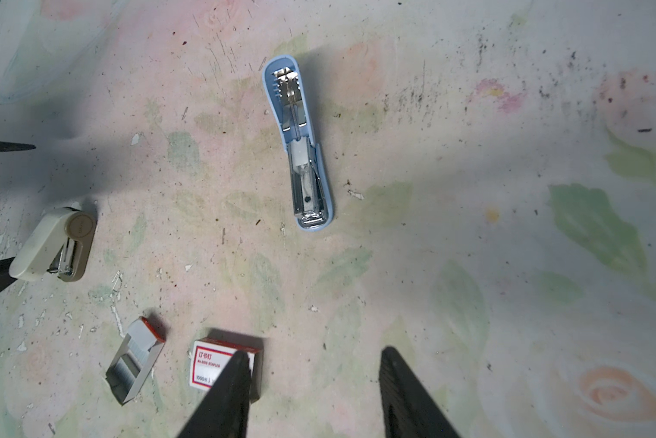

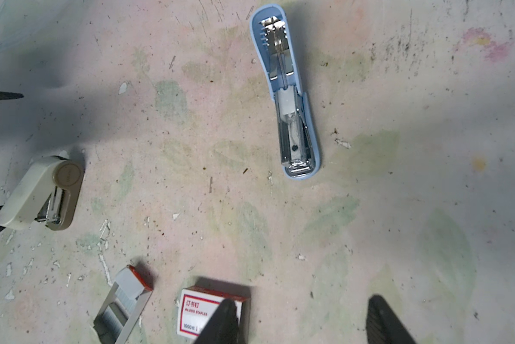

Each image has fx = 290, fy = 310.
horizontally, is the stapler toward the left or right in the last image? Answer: left
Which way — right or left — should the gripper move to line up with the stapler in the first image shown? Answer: left
